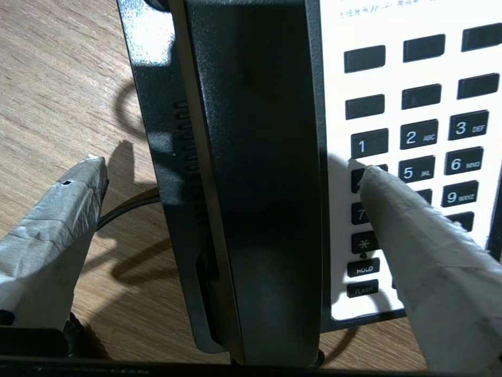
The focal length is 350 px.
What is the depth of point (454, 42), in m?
0.123
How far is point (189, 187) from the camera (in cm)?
14.2
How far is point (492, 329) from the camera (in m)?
0.073
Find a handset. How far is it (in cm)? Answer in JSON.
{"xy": [264, 152], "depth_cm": 11.3}
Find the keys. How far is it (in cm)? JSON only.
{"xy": [424, 136], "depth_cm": 13.5}
